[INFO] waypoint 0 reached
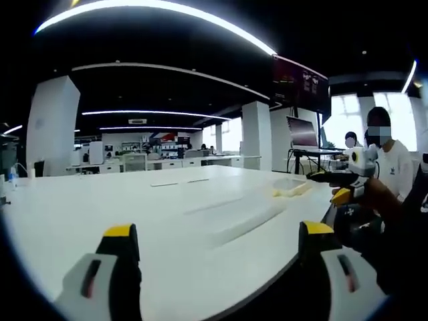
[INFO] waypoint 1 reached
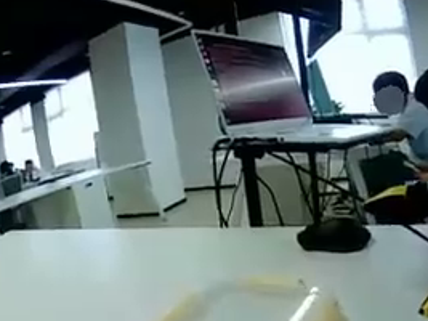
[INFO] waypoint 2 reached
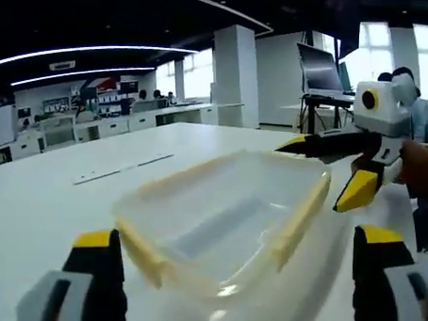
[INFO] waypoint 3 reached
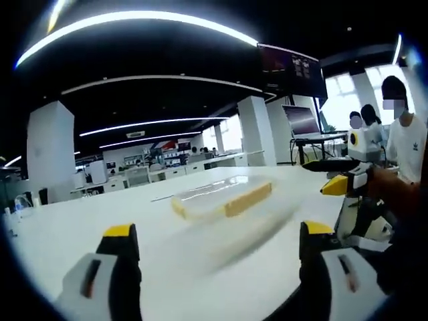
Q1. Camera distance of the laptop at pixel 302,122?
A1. About 2.7 feet

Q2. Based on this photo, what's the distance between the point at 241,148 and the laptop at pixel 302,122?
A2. About 15.2 feet

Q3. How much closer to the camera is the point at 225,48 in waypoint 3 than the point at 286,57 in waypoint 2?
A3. 7.0 feet

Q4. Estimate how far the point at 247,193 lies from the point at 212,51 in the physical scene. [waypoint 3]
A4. About 9.4 feet

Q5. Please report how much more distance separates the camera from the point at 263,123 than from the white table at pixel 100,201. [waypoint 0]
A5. About 13.6 feet

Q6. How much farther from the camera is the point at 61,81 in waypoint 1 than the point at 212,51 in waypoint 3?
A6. 10.3 feet

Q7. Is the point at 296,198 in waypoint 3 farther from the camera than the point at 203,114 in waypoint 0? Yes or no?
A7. No

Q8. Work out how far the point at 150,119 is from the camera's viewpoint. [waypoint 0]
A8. About 17.8 feet

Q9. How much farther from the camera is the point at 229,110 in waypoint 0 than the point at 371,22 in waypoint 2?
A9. 9.4 feet

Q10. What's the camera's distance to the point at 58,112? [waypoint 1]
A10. About 17.8 feet

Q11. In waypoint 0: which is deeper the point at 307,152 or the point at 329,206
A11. The point at 307,152

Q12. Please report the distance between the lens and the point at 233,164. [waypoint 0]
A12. About 10.8 feet

